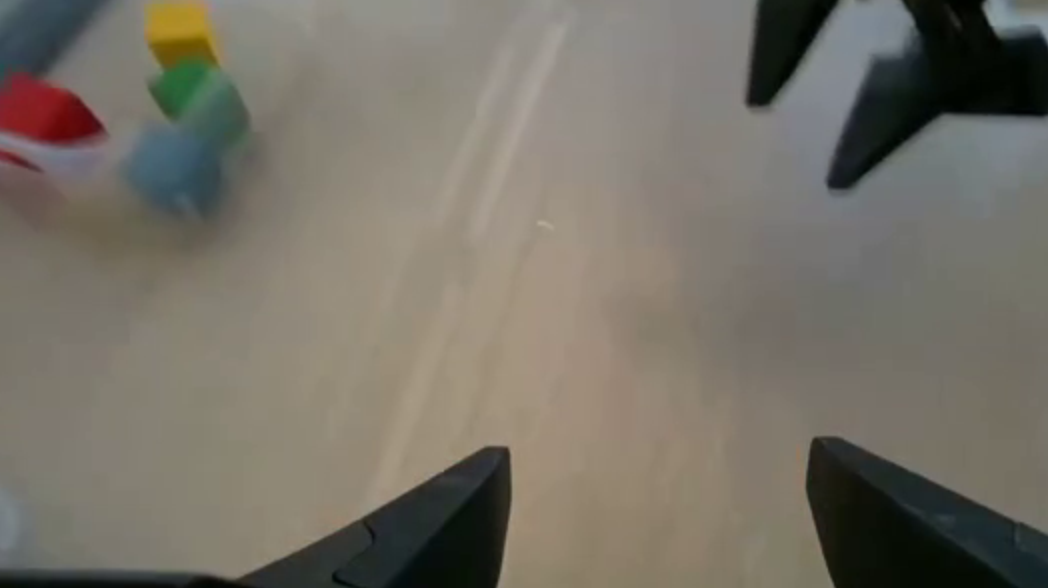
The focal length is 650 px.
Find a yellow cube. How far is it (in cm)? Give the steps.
Pixel: (179, 29)
Opposite edges: (146, 35), (210, 29)
Size in pixels = √((210 - 146)² + (35 - 29)²) = 64 px
Actual size ≈ 3.3 cm
Depth = focal length · actual size / size in pixels = 650 · 3.3 / 64 = 33.5 cm
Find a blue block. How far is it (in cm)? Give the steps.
Pixel: (169, 169)
Opposite edges: (159, 206), (195, 134)
Size in pixels = √((195 - 159)² + (206 - 134)²) = 80 px
Actual size ≈ 4.0 cm
Depth = focal length · actual size / size in pixels = 650 · 4.0 / 80 = 32.5 cm
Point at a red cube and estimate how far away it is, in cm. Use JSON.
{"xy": [33, 111], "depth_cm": 28.5}
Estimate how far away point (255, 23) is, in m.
0.395
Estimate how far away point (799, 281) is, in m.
0.358
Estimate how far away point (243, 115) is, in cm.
35.5
